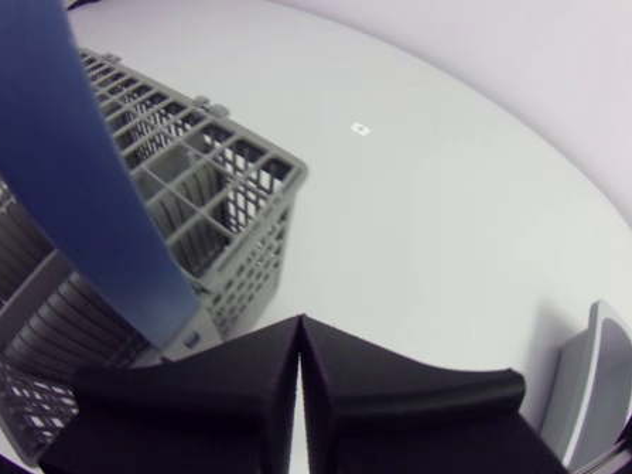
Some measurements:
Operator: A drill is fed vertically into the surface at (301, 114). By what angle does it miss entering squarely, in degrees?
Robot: 0
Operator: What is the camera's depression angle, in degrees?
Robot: 57
